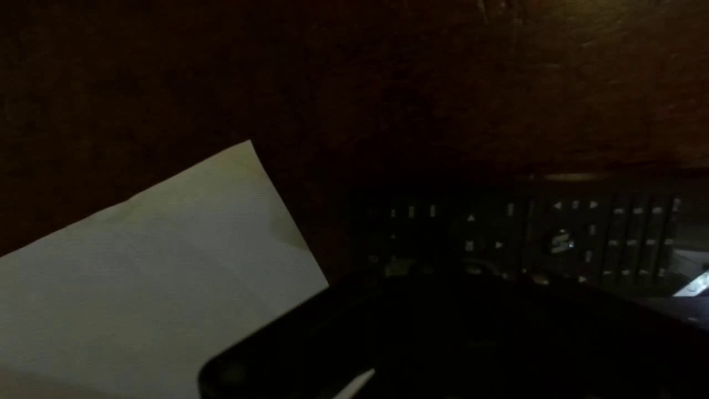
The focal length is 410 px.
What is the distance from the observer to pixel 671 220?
0.535 ft

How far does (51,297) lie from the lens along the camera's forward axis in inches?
8.68

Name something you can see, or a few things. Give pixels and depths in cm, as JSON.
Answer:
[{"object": "long black remote control", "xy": [515, 235], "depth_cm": 16.9}]

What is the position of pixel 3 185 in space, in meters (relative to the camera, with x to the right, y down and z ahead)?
(-0.172, -0.008, 0.198)

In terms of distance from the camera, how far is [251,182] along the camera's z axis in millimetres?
193

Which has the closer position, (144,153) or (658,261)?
(658,261)

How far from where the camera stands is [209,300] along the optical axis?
218mm

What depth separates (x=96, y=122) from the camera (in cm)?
18.6

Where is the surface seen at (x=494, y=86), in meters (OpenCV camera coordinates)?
(0.059, -0.049, 0.173)

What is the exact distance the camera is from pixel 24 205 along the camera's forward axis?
20.2 centimetres

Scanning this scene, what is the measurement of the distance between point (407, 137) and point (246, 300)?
4.74 inches

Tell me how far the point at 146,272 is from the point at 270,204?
7.9 centimetres

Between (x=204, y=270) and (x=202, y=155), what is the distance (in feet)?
0.204

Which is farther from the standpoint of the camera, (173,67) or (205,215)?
(205,215)

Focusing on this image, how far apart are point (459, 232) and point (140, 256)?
0.526 ft

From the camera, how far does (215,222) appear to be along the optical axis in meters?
0.201

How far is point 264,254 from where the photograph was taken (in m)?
0.207
